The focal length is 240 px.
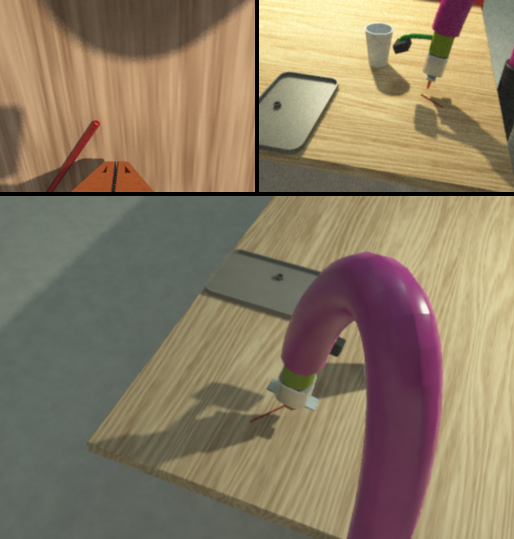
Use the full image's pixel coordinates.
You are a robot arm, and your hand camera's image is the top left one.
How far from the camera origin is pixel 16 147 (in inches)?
5.61

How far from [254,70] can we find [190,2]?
42 mm

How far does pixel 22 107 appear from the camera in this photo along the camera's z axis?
13.1 cm

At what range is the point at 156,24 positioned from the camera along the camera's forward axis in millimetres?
103

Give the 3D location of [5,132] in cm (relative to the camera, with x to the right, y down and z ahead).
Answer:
(-7.1, 2.1, 13.9)

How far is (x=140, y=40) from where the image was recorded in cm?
10.7

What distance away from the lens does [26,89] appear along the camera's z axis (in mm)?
126

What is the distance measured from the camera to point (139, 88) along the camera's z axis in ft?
0.381

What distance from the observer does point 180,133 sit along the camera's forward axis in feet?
0.401

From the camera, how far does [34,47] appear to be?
0.116 metres

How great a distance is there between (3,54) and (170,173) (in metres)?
0.108

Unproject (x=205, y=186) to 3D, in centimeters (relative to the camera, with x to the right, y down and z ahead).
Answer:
(4.5, 5.2, 13.3)

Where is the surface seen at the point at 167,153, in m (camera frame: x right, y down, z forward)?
(0.022, 0.031, 0.128)

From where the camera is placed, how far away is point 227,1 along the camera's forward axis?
0.313 ft
